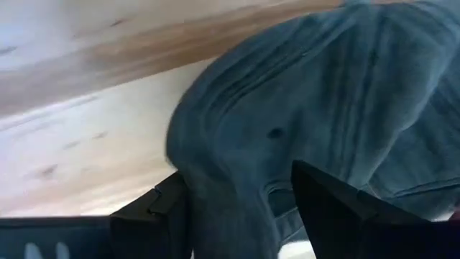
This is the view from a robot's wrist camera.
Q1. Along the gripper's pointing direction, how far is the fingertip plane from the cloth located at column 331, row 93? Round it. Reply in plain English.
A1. Along the tool axis, the cloth located at column 331, row 93 sits beyond the tool tip by 2 centimeters.

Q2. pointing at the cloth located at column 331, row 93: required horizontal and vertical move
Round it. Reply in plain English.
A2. Pointing the fingers straight at the cloth located at column 331, row 93 calls for a shift of 4 centimeters right and 3 centimeters up.

